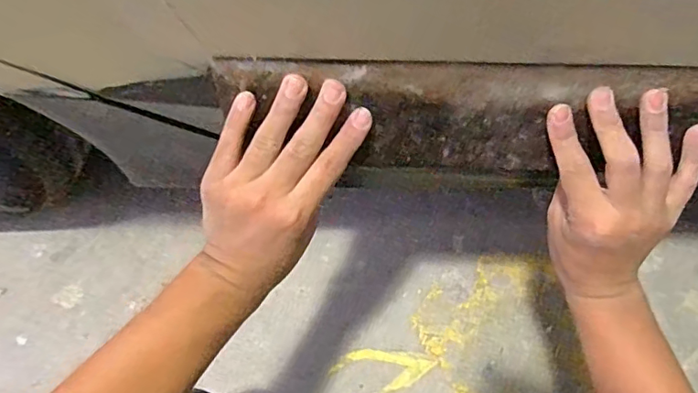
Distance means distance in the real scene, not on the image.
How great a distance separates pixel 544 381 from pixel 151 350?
529mm

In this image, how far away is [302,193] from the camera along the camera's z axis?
14.73 inches

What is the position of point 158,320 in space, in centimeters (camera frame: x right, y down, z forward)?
(-12.6, 8.3, 37.2)

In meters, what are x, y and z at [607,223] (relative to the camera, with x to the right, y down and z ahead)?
(0.175, 0.018, 0.343)

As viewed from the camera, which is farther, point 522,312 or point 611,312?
point 522,312

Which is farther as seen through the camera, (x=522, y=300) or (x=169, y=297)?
(x=522, y=300)

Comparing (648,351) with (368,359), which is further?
(368,359)

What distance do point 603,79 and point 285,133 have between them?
0.21m

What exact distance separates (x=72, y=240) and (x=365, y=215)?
422 mm

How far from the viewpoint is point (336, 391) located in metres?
0.71

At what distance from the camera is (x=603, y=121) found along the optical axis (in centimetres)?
33.7

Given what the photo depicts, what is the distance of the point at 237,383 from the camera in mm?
722

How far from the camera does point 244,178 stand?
14.77 inches

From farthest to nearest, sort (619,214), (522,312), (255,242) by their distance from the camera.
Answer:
(522,312) > (255,242) > (619,214)

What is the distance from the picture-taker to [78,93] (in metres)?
0.42

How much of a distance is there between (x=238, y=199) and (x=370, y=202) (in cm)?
41.2

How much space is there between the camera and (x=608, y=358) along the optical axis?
1.181 feet

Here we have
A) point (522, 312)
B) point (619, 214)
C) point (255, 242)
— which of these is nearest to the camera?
point (619, 214)

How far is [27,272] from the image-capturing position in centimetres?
80.5

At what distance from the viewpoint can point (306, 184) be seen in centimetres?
37.5

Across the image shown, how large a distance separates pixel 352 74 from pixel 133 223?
579 mm

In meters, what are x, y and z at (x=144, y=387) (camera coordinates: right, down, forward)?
(-0.126, 0.119, 0.346)

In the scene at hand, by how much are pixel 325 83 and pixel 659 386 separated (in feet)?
1.00
